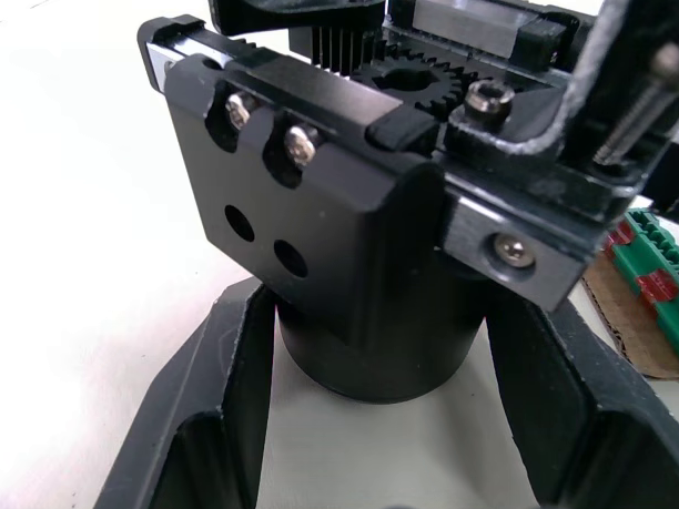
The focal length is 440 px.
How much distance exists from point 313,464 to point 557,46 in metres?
0.084

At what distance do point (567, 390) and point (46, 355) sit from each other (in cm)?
10.6

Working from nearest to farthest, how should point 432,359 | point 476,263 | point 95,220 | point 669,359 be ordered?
point 476,263
point 432,359
point 669,359
point 95,220

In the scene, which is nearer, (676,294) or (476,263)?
(476,263)

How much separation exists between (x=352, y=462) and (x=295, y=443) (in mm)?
12

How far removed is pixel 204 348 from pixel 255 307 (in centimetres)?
1.1

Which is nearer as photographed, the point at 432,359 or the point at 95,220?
the point at 432,359

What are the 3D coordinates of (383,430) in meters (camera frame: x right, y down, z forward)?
(0.009, 0.036, 0.089)

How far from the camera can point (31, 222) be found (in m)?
0.127

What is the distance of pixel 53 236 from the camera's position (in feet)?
0.405

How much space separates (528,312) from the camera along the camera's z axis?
6.8cm

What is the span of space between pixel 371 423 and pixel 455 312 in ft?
0.118

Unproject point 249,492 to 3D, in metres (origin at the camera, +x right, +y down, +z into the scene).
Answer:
(-0.014, 0.036, 0.065)

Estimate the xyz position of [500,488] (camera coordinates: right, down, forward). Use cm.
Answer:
(3.1, 4.5, 8.2)

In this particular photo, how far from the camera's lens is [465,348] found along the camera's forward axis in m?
0.084

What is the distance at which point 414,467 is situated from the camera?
0.277ft

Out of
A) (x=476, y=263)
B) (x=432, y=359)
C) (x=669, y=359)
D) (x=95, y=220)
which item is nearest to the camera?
(x=476, y=263)

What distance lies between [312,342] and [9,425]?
6.6cm

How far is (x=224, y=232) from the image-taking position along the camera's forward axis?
0.067m

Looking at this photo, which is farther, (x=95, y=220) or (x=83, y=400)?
(x=95, y=220)

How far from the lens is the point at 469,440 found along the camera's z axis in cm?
8.8

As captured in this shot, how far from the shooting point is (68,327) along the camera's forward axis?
10.4cm

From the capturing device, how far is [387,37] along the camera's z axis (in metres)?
0.072
